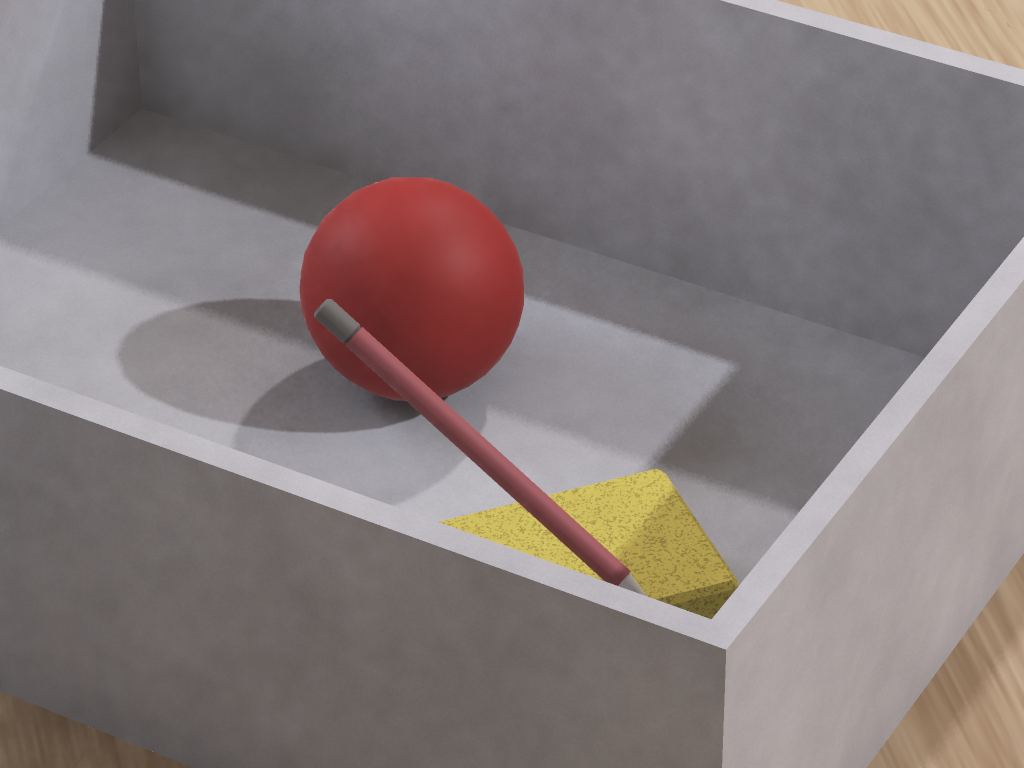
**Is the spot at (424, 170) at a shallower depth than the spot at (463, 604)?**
no

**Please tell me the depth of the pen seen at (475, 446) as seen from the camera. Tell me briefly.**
Close to 1.14 m.

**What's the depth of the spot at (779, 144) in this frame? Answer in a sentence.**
It's about 1.28 m away.

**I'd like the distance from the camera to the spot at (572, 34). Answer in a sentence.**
That's 1.30 m.

